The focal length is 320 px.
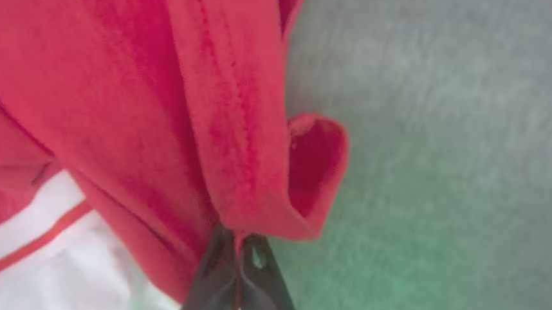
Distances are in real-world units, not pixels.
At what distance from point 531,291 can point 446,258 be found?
24 millimetres

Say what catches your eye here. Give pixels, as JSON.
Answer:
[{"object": "jersey T-shirt", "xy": [127, 69]}]

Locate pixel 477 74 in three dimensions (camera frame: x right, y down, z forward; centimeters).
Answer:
(4.9, -2.0, 8.7)

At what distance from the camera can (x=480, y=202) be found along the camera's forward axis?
0.299 ft

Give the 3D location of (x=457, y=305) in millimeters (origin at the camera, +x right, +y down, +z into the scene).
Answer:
(51, 43, 95)

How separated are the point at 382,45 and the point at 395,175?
1.35 inches

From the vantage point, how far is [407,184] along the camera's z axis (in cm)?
9.2

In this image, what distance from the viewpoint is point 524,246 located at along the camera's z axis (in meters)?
0.091

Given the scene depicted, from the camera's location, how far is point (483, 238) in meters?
0.092

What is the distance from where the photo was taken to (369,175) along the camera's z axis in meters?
0.092

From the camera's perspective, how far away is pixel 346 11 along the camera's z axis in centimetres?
8.6

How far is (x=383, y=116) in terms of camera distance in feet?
0.293

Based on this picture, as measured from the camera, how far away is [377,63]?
0.087 meters
